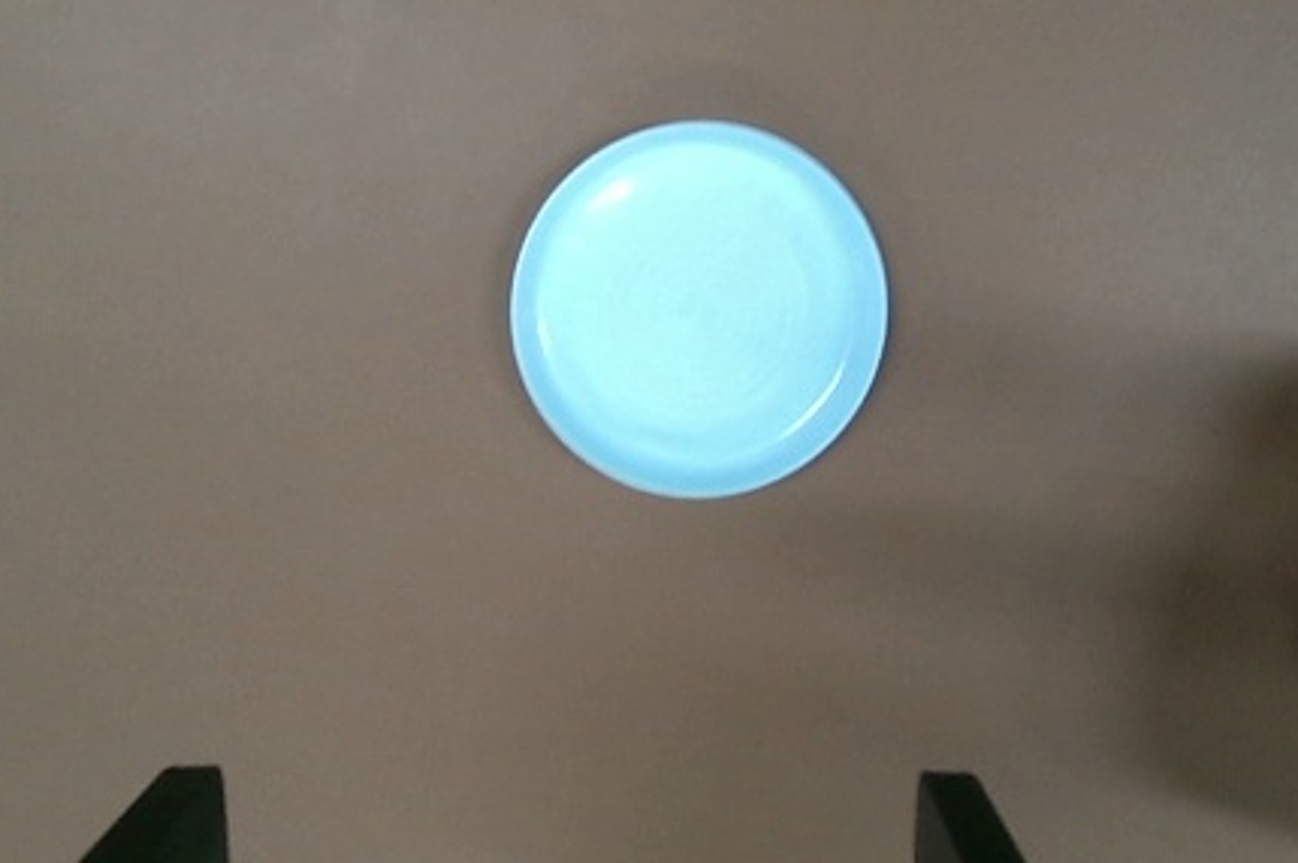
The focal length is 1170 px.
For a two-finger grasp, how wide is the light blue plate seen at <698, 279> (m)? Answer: Roughly 0.186 m.
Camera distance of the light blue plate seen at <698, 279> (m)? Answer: The light blue plate seen at <698, 279> sits about 0.590 m away.
